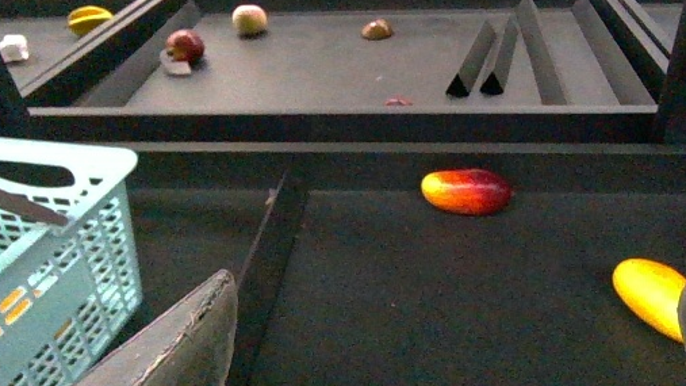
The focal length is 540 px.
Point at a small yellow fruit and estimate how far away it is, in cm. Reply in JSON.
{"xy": [648, 285], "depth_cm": 58.3}
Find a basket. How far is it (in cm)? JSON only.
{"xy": [58, 287], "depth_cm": 46.0}
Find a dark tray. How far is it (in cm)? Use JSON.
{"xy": [422, 348], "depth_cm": 58.0}
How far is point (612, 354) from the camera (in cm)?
56.1
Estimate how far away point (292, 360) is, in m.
0.569
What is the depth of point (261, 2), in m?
1.524
